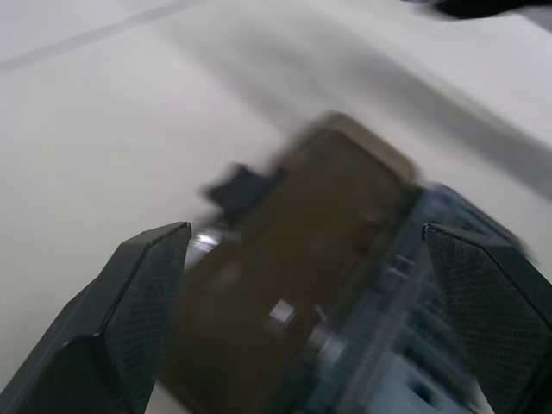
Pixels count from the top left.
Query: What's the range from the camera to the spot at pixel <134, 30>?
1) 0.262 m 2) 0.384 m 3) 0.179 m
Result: 1
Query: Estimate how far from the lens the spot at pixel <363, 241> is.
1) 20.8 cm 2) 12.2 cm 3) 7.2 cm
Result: 1
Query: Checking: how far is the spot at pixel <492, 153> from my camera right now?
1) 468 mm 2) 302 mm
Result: 2
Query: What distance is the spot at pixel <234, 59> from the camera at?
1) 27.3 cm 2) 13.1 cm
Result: 1
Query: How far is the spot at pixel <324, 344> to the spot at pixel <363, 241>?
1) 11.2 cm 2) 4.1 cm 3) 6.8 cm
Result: 3
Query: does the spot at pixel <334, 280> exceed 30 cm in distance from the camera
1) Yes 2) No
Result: 2
